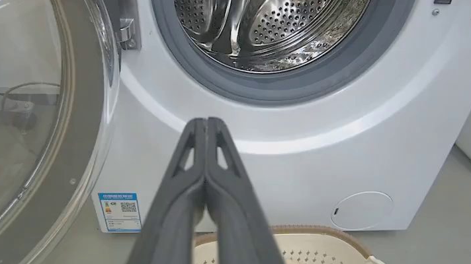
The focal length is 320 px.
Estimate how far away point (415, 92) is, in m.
0.459
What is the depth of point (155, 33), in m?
0.428
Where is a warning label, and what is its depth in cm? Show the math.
Location: (119, 203)
Edge pixels: (102, 212), (139, 212)
Size in pixels = 139 - 102 = 37 px
Actual size ≈ 6.7 cm
Depth = focal length × actual size / size in pixels = 320 × 6.7 / 37 = 57.9 cm
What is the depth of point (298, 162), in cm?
52.3
